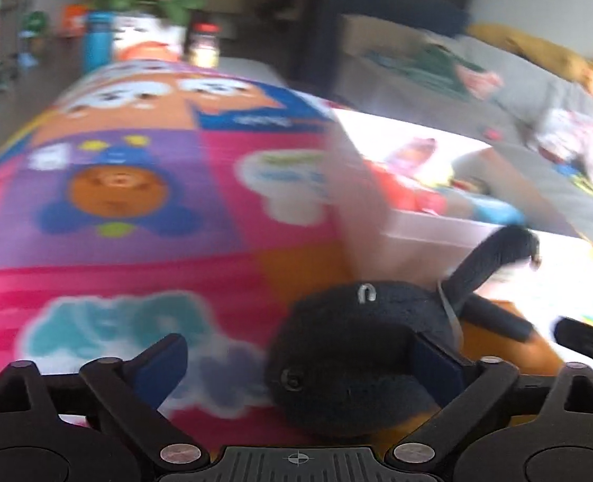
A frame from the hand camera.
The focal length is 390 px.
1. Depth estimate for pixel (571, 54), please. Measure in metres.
1.229 metres
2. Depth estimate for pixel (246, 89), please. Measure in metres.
0.540 metres
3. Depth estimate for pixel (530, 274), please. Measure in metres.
0.277 metres
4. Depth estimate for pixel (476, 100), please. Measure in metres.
1.444 metres
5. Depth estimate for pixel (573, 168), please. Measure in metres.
0.978 metres
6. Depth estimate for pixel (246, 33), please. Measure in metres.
3.596 metres
